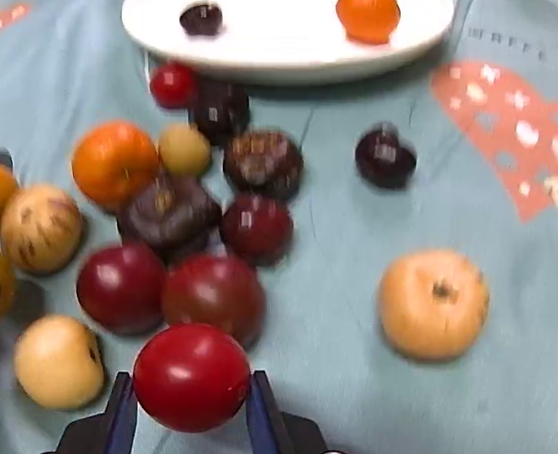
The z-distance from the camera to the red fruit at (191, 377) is 10.0 cm.
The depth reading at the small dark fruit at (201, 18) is 27.7 cm.
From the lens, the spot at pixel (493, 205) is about 20.5 cm away.
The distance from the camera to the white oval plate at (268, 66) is 22.1 cm.
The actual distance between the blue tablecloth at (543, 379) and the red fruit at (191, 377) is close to 15.4 cm.
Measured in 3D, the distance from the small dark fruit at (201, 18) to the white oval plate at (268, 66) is 9.6 cm.
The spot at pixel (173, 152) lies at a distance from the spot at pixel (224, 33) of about 14.1 cm.
